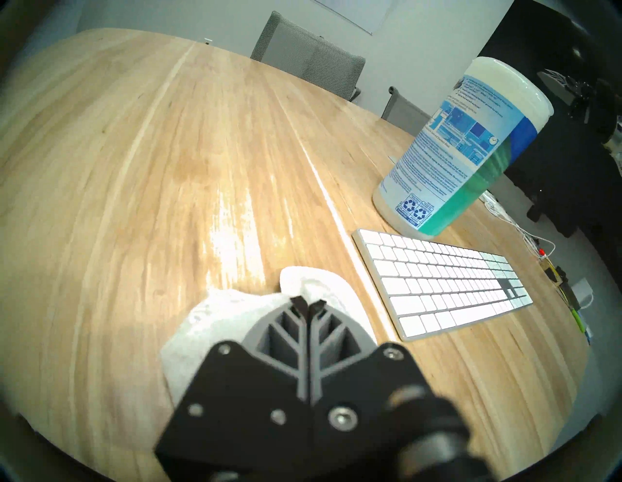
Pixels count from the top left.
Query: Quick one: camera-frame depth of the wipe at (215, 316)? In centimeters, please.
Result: 11.9 cm.
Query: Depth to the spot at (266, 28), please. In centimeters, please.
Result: 81.3 cm.
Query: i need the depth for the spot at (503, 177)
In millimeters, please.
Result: 1129 mm.
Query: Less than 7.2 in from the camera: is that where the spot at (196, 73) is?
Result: No.
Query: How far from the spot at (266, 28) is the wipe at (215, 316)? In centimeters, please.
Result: 112.3 cm.
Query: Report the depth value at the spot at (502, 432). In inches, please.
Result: 6.0 in.
